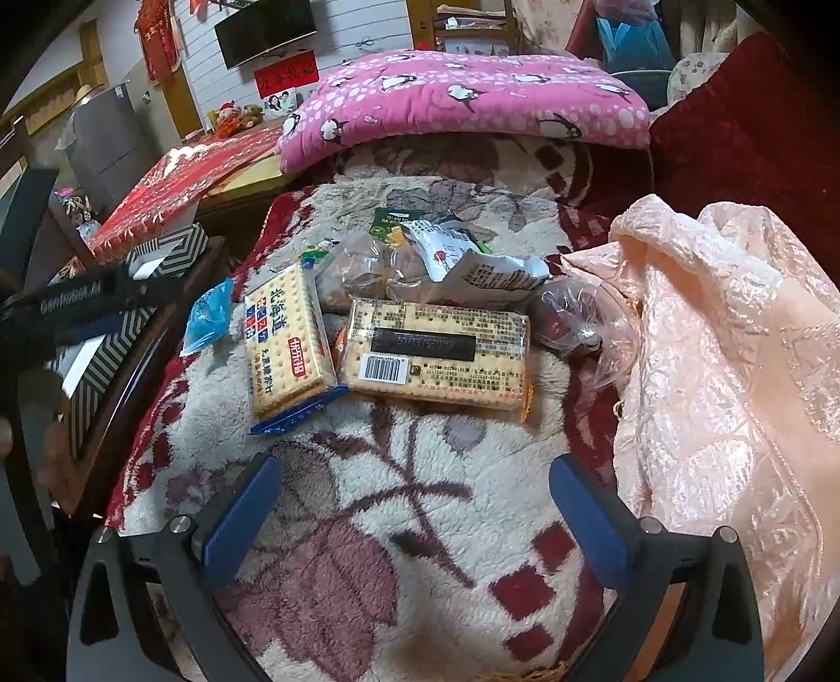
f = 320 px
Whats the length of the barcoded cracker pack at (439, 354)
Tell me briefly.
106 mm end to end.
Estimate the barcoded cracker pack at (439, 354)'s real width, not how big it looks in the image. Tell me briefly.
Looks like 55 mm.
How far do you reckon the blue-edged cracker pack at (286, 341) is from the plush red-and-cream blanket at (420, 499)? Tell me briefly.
Somewhere around 121 mm.
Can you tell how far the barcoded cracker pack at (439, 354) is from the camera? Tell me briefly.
About 178 mm from the camera.
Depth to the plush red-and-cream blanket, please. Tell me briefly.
Maybe 156 mm.
